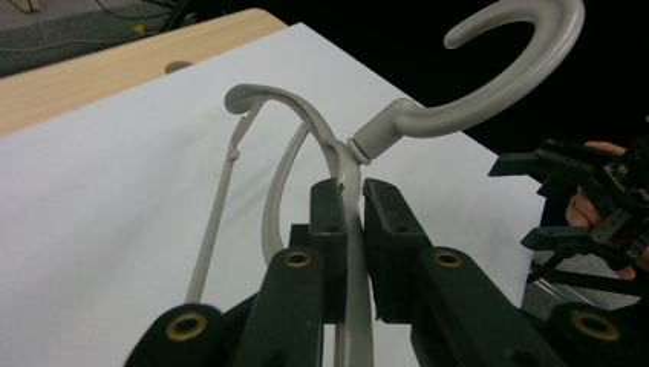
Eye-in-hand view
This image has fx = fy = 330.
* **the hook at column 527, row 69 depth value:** 9.4 cm
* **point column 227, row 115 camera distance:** 39.8 cm
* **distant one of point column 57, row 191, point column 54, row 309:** point column 57, row 191
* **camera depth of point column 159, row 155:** 33.3 cm
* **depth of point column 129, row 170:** 31.2 cm
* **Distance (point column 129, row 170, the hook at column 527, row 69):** 32.7 cm
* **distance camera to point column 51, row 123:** 31.5 cm
